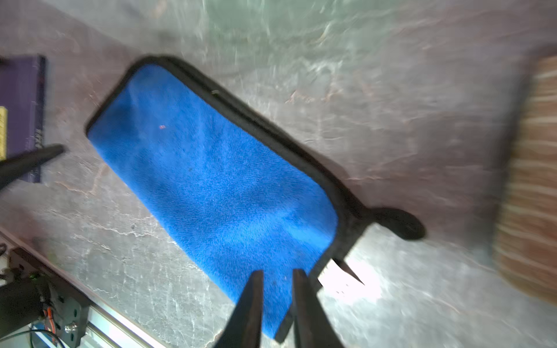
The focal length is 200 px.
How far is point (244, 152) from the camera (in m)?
0.189
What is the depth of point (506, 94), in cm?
12.9
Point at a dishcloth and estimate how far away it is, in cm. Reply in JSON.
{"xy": [217, 181], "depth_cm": 20.0}
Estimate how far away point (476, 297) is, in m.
0.136
